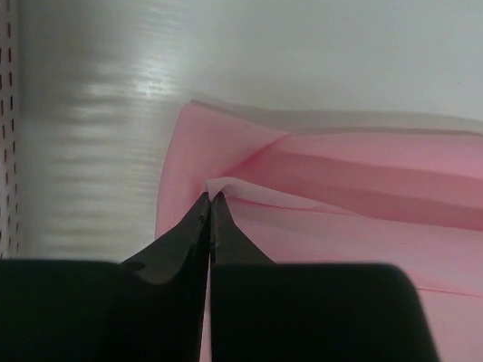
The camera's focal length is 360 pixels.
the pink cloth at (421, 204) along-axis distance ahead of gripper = 2.9 centimetres
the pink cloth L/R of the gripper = Right
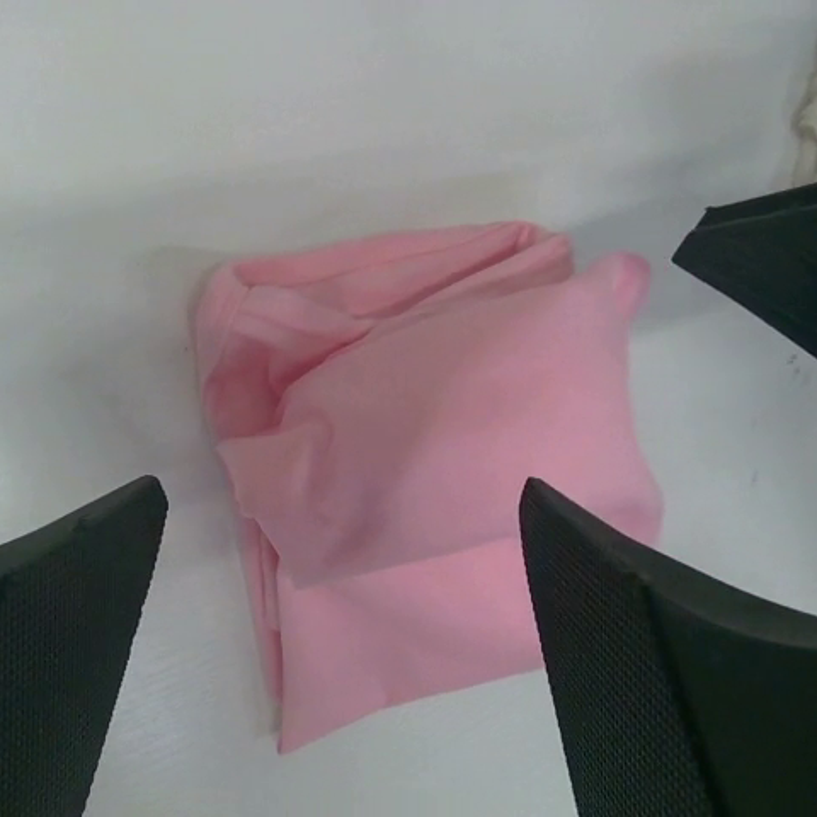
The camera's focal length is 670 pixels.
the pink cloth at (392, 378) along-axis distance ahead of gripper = 8.0 centimetres
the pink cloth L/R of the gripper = Right
